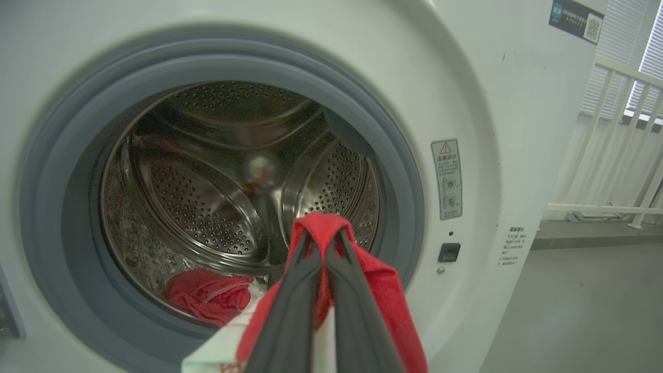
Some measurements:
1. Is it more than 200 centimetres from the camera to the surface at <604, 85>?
no
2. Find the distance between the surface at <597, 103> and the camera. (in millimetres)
1251
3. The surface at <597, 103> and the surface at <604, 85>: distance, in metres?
0.094
